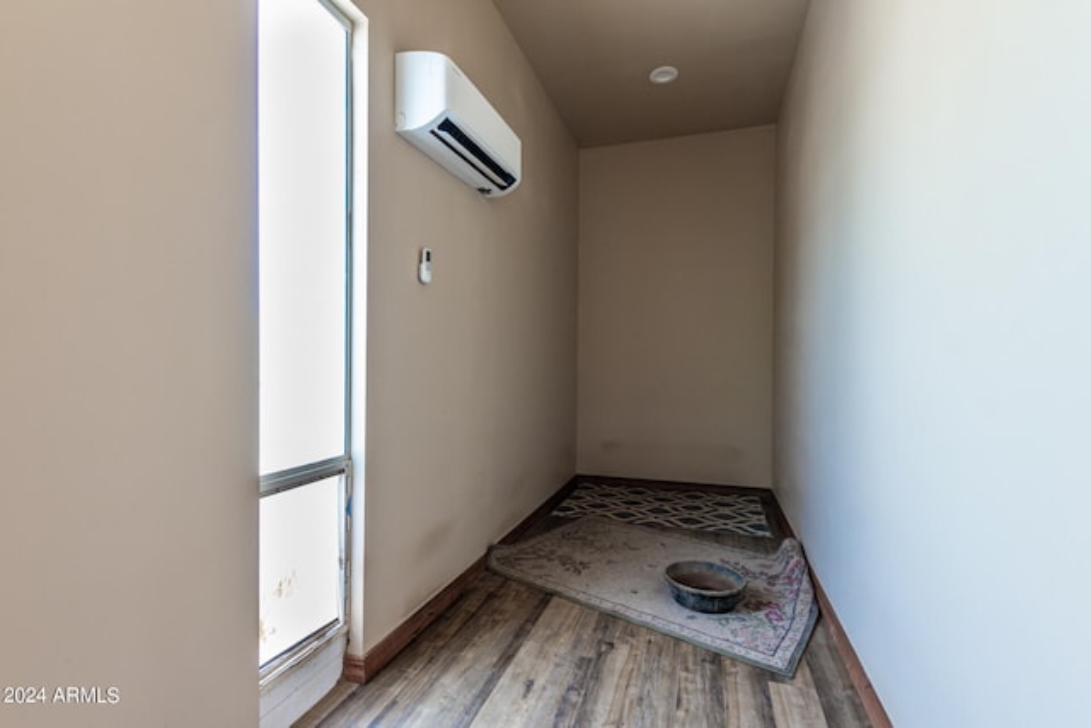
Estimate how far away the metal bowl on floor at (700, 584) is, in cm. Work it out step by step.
Edges: (664, 574), (746, 585)
True size ≈ 36.7 cm
Size in the image = sqrt((746 - 664)^2 + (585 - 574)^2) = 83 px
Focal length ≈ 540 px
Distance from the camera = focal length * true size / size in the image = 540 * 36.7 / 83 = 238.8 cm
